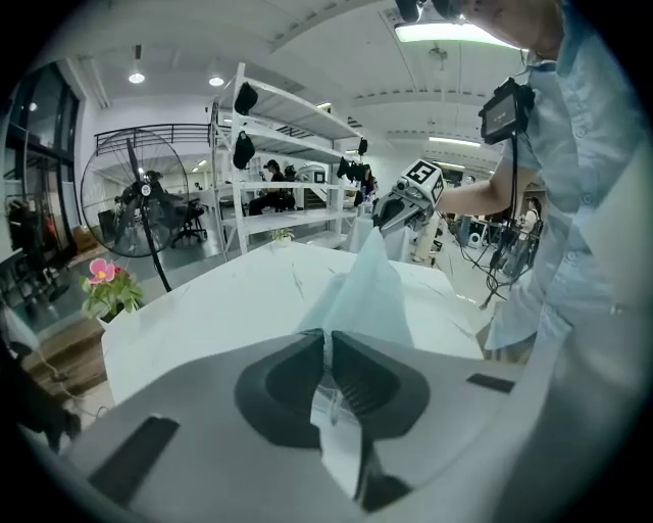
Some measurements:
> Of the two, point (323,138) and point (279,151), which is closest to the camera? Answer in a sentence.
Of point (323,138) and point (279,151), the one in front from the camera's view is point (279,151).
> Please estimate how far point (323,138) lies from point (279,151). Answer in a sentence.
The distance from point (323,138) to point (279,151) is 1.06 metres.
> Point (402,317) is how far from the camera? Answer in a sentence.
Point (402,317) has a depth from the camera of 0.28 metres.
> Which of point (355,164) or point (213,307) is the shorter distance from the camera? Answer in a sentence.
Comparing how far point (355,164) and point (213,307) are from the camera, the nearer is point (213,307).
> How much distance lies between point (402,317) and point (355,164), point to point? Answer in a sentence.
The segment joining point (402,317) and point (355,164) has a length of 2.25 metres.
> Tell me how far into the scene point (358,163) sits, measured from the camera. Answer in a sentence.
In camera coordinates, point (358,163) has a depth of 2.07 metres.
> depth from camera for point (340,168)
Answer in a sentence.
The distance between the lens and point (340,168) is 1.78 metres.
